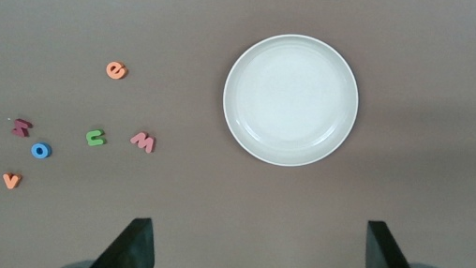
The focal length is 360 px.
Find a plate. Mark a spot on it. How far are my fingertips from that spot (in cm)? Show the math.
Where the fingertips would meet: pixel (263, 229), depth ≈ 16.4 cm
Plate: pixel (290, 99), depth ≈ 55.5 cm
Forward = object depth - fingertip depth = 55.5 - 16.4 = 39.1 cm
Right of the fingertips ≈ 1.5 cm
Down from the fingertips ≈ -5.6 cm
Total distance = √(forward² + right² + down²) = √(39.1² + 1.5² + (-5.6)²) = 39.5 cm
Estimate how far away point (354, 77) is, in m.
0.554
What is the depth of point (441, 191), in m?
0.595
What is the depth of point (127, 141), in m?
0.571
